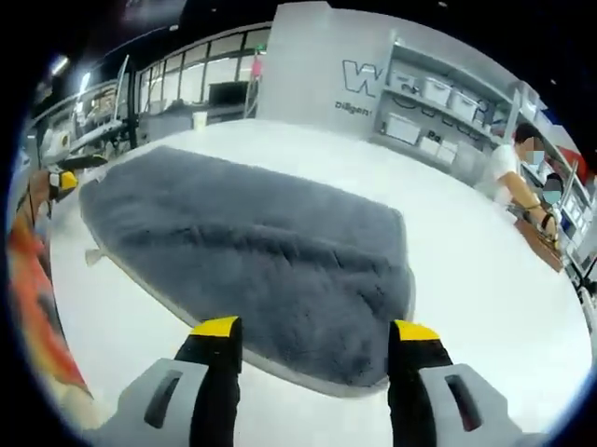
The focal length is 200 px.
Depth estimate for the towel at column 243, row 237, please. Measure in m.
0.213 m.
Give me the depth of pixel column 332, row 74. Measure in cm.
That's 201.2 cm.
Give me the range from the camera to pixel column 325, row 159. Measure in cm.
52.0 cm, roughly.
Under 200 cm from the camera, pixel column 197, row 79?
No.
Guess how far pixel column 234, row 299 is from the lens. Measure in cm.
Estimated at 15.5 cm.
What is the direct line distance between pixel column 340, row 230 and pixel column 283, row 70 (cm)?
Straight line: 293.7 cm.
